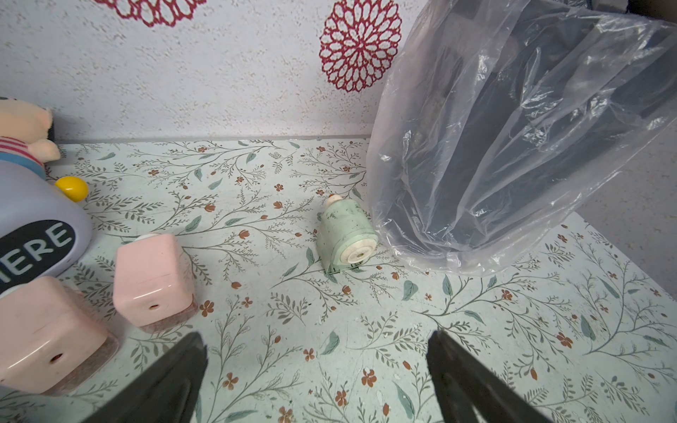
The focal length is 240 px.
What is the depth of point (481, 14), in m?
0.19
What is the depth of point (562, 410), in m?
0.26
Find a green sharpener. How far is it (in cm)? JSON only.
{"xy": [346, 235], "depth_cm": 26.7}
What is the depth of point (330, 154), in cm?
49.2
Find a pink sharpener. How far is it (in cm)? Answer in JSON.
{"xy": [153, 287], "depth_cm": 21.1}
